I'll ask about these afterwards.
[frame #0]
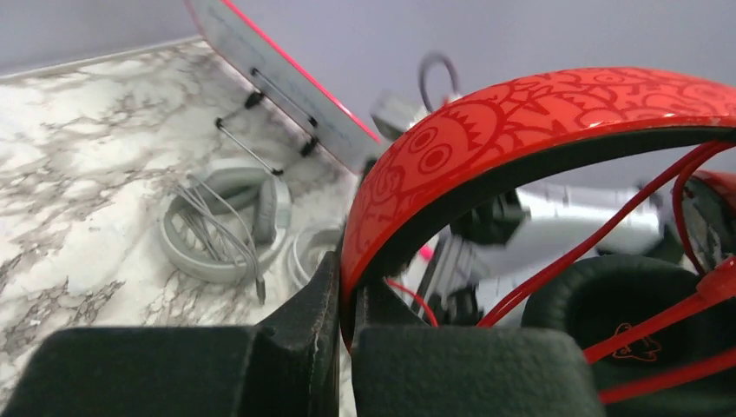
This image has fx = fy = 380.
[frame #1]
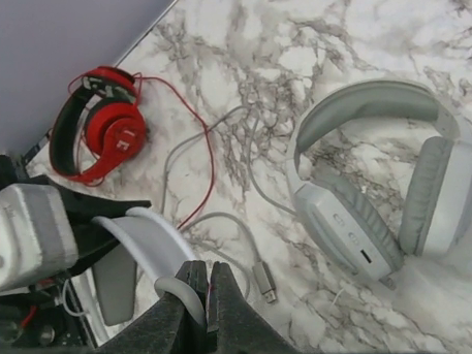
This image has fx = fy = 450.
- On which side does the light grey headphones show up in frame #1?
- right
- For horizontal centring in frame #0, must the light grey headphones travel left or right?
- right
